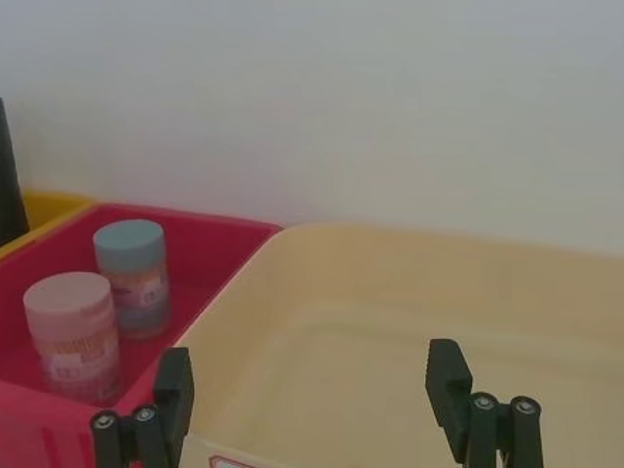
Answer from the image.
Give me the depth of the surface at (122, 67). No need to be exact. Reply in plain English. Roughly 441 mm.
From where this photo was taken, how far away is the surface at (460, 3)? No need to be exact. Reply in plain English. Approximately 352 mm.
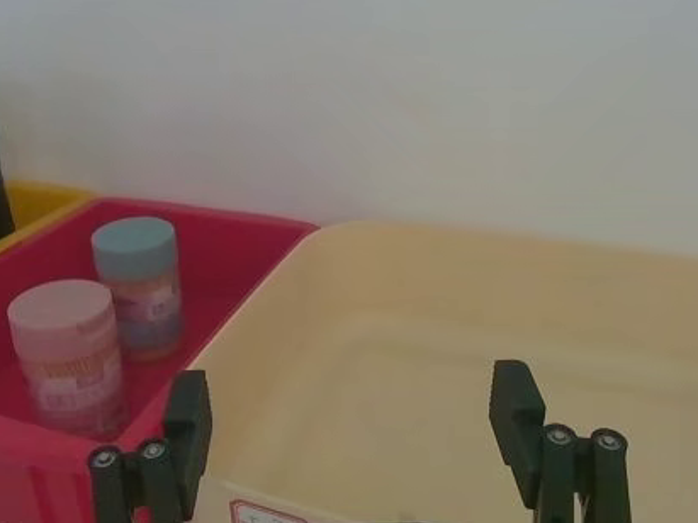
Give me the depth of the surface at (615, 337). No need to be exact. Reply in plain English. Roughly 412 mm.
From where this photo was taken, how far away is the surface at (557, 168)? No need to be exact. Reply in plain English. Approximately 397 mm.
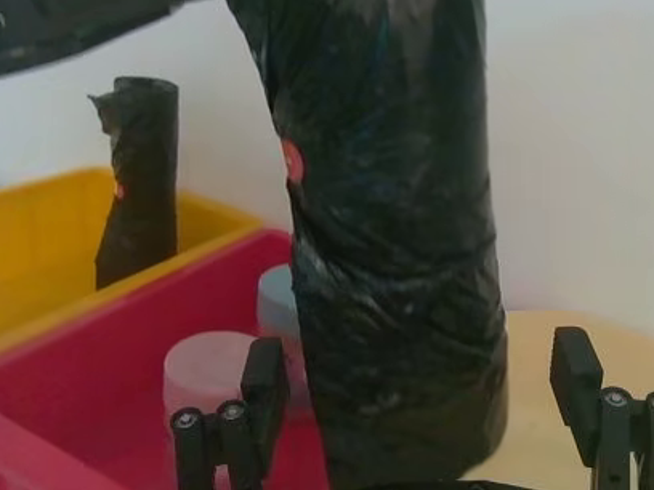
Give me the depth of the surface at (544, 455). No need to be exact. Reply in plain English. Roughly 355 mm.
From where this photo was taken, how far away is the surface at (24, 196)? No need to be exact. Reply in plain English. Approximately 480 mm.
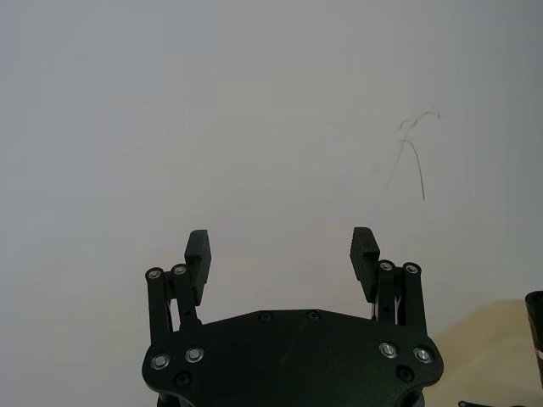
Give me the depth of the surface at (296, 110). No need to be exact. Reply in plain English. Roughly 486 mm.
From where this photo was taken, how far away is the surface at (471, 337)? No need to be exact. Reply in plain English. Approximately 605 mm.
